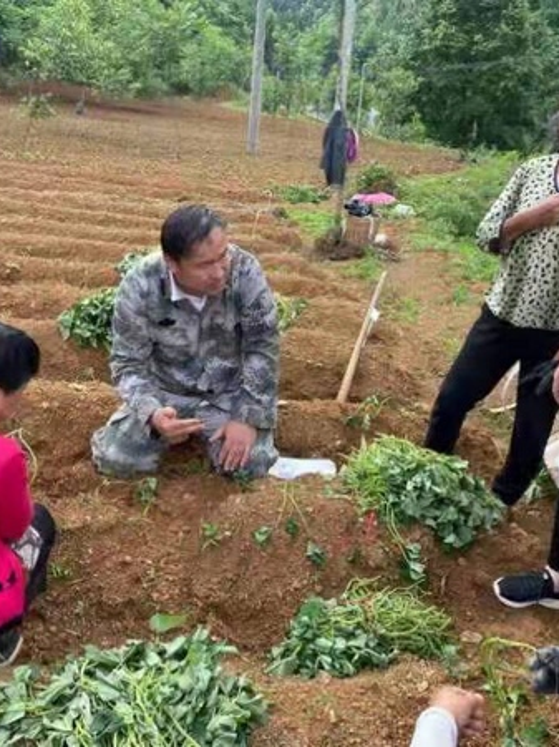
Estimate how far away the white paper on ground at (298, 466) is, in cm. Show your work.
Edges: (269, 468), (337, 471)
True span ≈ 32.6 cm
Apparent span = √((337 − 269)² + (471 − 468)²) = 68 px
Focal length ≈ 850 px
Distance from the camera = focal length × true span ÷ apparent span = 850 × 32.6 ÷ 68 = 407.5 cm
